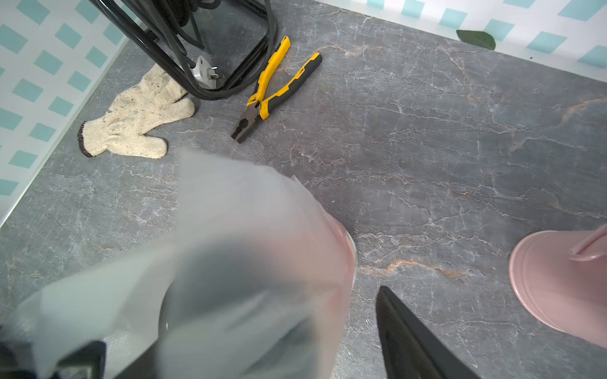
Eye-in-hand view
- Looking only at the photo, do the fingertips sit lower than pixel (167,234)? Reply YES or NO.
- YES.
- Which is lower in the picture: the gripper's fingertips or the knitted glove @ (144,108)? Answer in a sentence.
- In the picture, the gripper's fingertips appear lower than the knitted glove @ (144,108).
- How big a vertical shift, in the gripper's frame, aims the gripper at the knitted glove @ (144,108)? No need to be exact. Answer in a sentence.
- Move 3 centimetres up.
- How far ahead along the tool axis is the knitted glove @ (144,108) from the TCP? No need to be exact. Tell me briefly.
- Estimated 31 centimetres.
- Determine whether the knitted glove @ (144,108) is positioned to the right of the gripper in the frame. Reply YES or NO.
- NO
